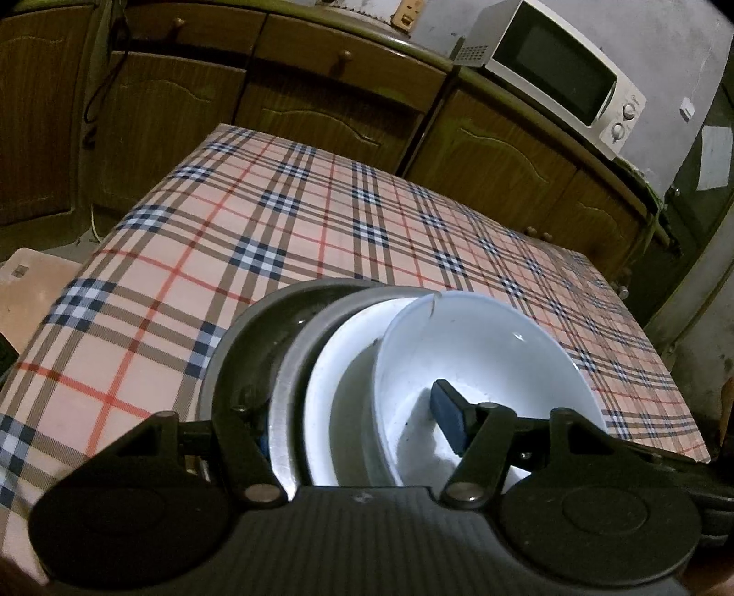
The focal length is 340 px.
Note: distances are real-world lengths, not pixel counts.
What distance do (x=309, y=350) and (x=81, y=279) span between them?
0.157 meters

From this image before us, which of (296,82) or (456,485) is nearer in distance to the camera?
(456,485)

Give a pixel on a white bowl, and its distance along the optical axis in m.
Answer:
[481, 357], 0.158 m

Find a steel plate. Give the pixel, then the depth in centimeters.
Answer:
(289, 381), 10.9 centimeters

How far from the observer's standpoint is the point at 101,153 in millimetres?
571

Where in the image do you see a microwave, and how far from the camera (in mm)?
[559, 73], 556 mm

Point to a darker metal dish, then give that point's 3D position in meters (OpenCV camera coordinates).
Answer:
(247, 329), at (-0.056, 0.009, 0.155)

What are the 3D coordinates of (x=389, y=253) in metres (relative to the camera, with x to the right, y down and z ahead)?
(0.022, -0.057, 0.336)

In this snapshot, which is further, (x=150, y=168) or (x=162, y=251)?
(x=150, y=168)

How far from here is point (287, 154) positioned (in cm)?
42.7

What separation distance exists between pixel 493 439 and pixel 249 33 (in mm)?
705

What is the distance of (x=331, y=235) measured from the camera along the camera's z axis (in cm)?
31.5

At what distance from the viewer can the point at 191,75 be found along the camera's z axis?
1.623ft

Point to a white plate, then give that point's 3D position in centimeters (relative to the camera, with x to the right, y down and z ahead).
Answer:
(339, 367), at (-1.0, 2.0, 11.8)

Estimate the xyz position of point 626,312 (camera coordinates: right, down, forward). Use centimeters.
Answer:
(57.4, 0.5, 59.6)

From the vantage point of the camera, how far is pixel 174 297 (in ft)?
0.583

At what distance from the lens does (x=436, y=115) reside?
59.5 centimetres

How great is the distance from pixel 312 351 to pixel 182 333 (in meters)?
0.091

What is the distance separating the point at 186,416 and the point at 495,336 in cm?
14.9

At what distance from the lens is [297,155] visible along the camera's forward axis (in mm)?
438

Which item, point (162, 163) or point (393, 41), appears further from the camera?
point (162, 163)

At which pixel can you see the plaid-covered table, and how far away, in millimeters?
[321,220], 328 millimeters

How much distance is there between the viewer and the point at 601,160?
2.342 ft
